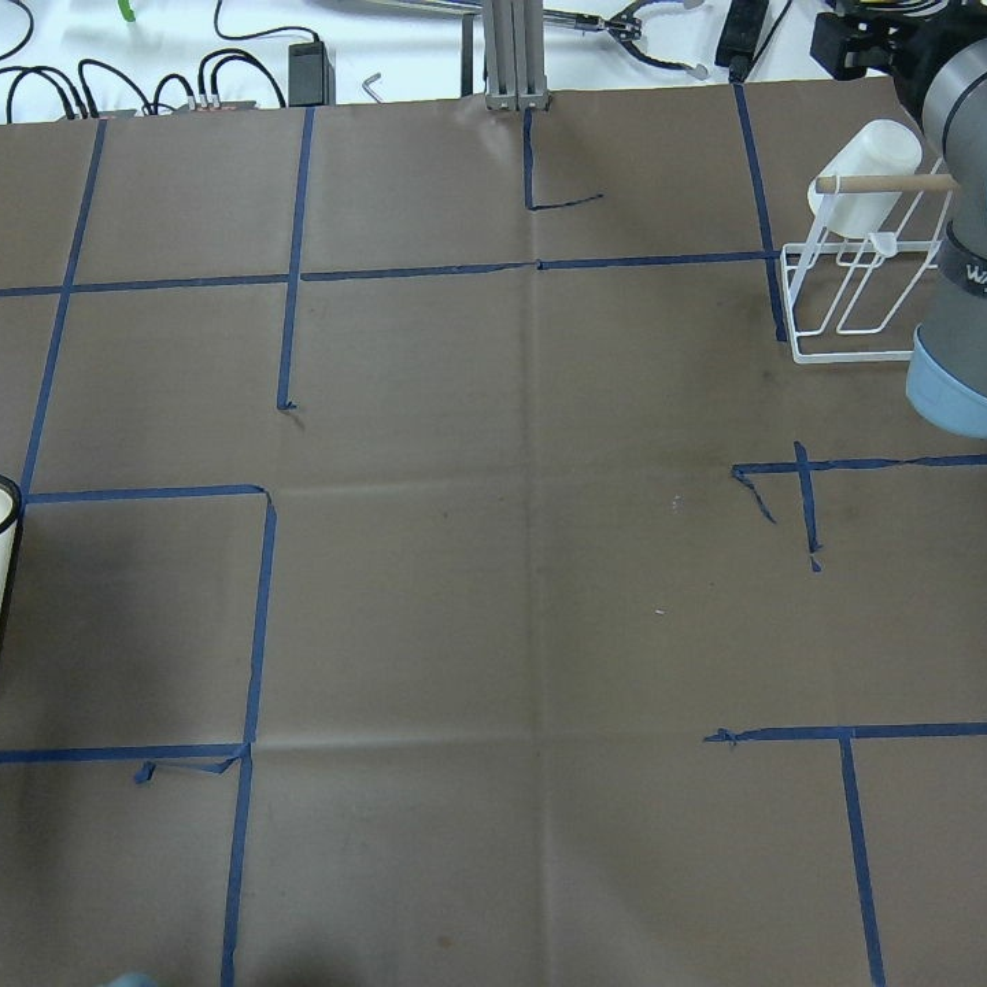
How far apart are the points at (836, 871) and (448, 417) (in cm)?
50.9
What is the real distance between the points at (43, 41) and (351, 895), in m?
1.179
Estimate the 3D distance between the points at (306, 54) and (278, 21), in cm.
10.3
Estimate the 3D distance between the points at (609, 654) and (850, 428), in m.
0.313
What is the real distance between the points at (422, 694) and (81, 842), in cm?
29.6
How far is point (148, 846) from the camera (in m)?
0.769
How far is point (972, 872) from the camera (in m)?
0.731
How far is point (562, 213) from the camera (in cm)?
100.7
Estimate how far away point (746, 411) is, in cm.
90.1
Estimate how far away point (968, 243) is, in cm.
50.8
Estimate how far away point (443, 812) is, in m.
0.770
